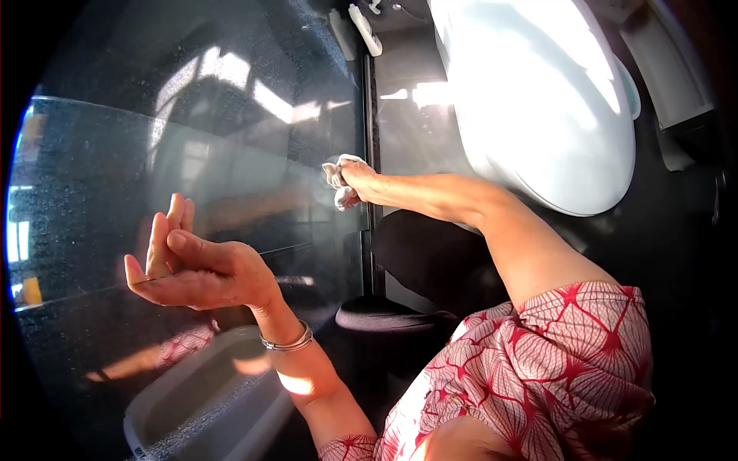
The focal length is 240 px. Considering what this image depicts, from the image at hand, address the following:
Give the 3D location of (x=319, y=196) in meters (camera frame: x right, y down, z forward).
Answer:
(-0.170, -0.112, 0.777)

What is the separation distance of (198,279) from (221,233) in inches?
35.71

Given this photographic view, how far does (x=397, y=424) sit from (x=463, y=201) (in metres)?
0.274

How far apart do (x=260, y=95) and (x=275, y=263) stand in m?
0.622

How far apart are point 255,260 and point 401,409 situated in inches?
8.81

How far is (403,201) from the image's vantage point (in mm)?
358

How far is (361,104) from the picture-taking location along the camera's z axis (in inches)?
26.61

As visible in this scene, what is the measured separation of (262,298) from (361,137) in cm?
62.0

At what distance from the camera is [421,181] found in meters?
0.326

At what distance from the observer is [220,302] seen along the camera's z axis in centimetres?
14.8

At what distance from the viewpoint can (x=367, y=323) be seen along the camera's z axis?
44.1 cm

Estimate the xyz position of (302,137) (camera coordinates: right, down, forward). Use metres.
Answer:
(-0.241, -0.332, 0.776)

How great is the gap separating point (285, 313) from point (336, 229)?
0.556m

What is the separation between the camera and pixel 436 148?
0.649m

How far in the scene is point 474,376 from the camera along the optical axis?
0.502ft

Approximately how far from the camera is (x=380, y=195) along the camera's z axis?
14.93 inches

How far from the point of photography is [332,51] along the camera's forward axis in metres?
0.417

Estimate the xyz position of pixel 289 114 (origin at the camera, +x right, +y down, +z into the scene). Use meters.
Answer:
(-0.284, -0.406, 0.728)
